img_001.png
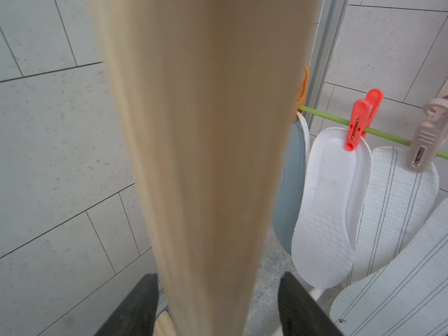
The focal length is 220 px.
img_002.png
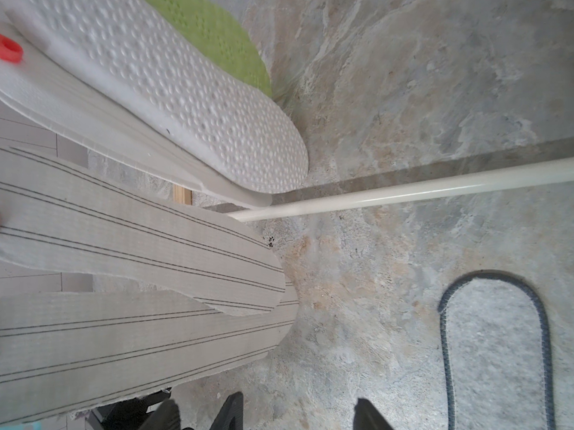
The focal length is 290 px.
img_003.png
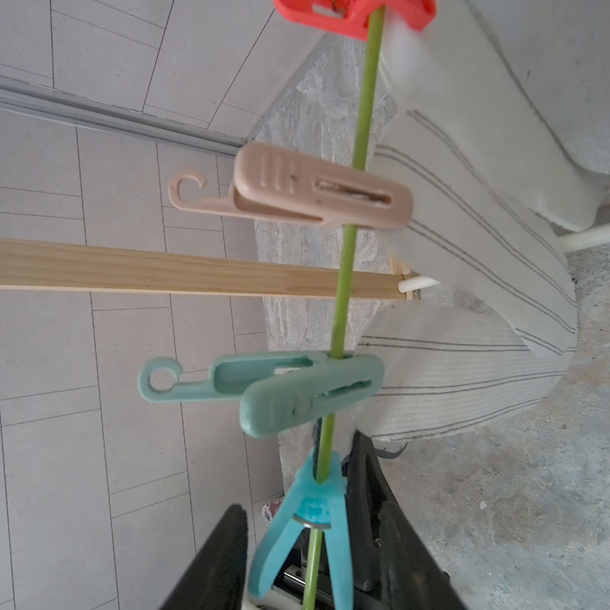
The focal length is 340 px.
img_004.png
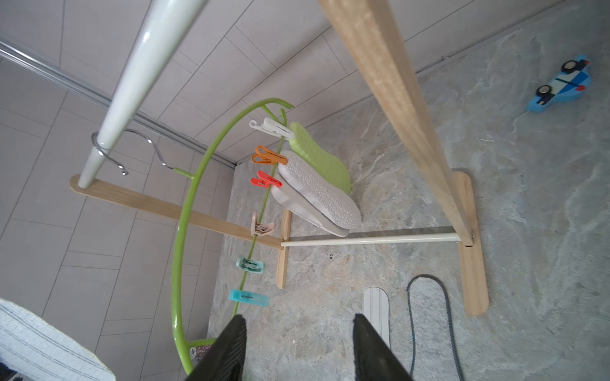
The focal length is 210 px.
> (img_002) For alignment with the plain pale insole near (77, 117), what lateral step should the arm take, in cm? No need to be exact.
left 10
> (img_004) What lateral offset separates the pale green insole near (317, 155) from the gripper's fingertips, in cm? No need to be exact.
right 4
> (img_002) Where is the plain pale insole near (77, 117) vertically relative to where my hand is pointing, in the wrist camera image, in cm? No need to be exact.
up 8
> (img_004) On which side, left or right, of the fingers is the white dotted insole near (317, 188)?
right
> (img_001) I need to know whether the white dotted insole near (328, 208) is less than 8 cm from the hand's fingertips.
no
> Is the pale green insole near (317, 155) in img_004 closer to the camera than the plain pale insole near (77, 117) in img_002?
no
